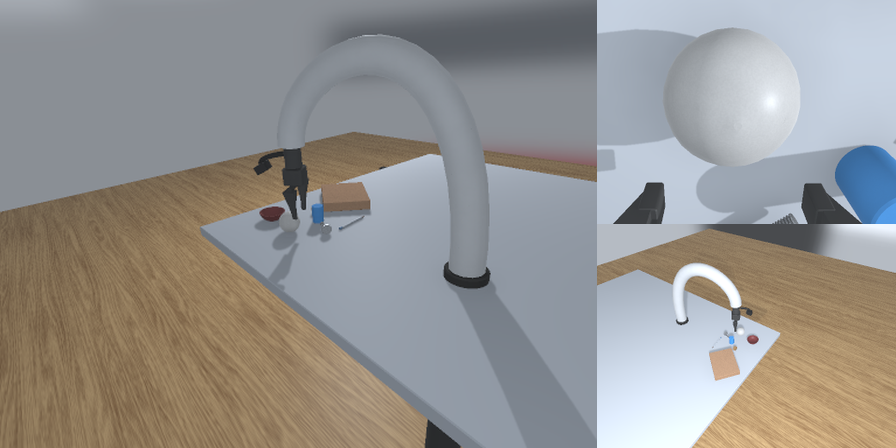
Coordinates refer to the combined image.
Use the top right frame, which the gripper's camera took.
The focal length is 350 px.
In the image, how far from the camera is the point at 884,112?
0.20 metres

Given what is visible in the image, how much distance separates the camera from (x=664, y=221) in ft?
0.70

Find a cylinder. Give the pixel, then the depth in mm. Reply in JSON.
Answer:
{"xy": [887, 198], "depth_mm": 166}

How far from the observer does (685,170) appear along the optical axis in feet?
0.66

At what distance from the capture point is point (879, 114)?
20.4cm

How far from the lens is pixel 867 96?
0.20 metres

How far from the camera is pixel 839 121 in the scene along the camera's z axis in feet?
0.66

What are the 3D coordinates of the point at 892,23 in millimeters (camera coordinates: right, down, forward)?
(72, -43, 186)

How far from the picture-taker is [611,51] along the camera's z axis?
172 millimetres

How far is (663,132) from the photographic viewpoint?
19.1 centimetres

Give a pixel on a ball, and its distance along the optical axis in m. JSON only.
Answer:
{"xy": [731, 97], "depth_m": 0.127}
